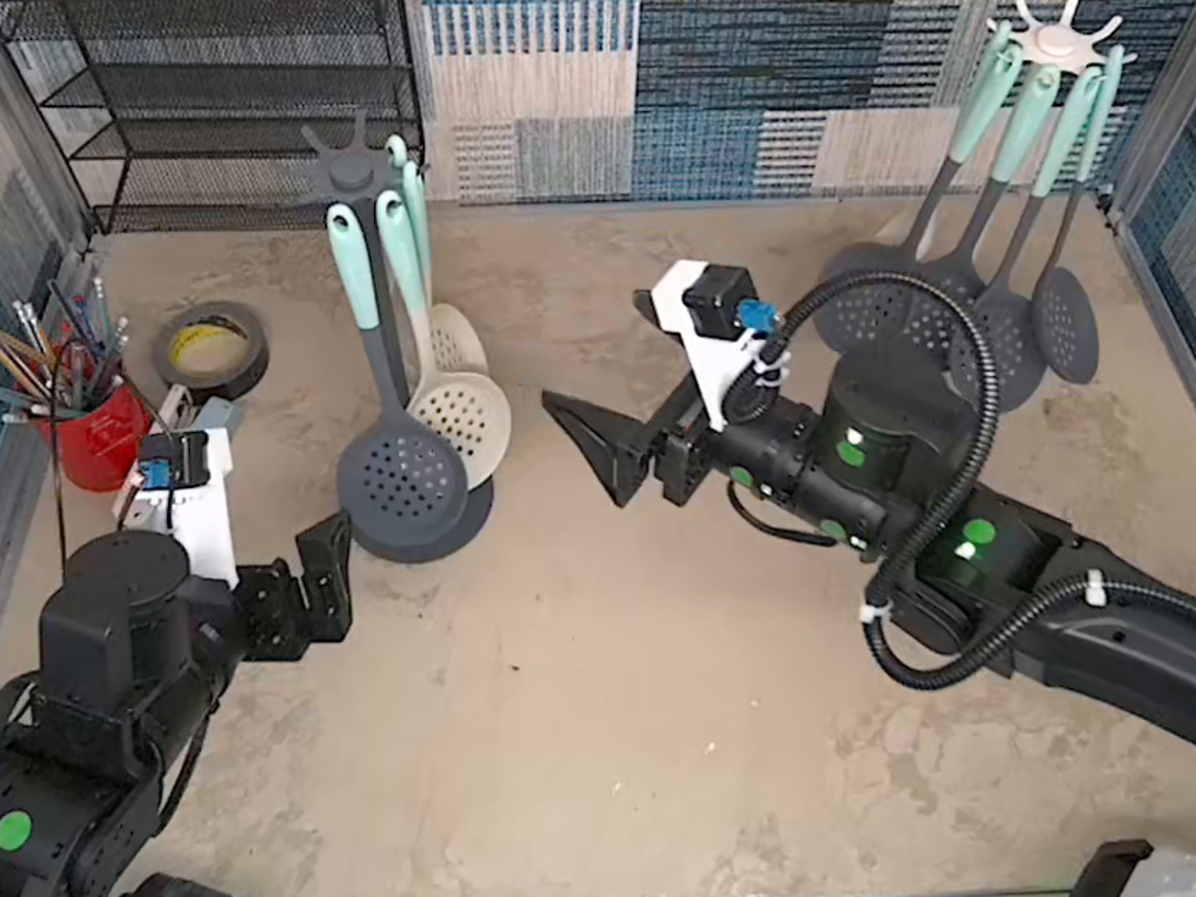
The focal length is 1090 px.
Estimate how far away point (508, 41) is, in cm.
110.6
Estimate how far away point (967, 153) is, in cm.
81.7
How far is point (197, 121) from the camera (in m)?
1.155
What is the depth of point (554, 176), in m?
1.243
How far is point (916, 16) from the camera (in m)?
1.091
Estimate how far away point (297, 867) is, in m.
0.811
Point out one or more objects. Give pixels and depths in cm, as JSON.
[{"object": "grey skimmer", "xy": [1064, 320], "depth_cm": 95.5}, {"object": "grey utensil rack stand", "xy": [351, 172], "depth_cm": 69.3}, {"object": "black wire mesh shelf", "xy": [183, 55], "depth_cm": 110.2}, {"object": "black tape roll", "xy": [210, 346], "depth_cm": 110.0}]
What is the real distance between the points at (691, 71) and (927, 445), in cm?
69.5
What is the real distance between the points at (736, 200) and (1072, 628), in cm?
81.2
